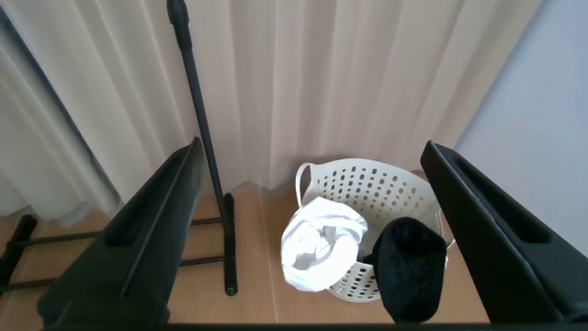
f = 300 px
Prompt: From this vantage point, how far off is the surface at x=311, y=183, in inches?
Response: ~37.0in

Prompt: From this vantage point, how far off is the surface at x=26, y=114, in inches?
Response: ~34.3in

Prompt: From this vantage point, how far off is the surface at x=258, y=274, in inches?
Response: ~41.1in

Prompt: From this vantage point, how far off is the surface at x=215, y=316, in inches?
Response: ~37.2in

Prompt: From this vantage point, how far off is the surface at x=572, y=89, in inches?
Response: ~31.9in

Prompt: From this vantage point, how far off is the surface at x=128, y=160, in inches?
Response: ~40.5in

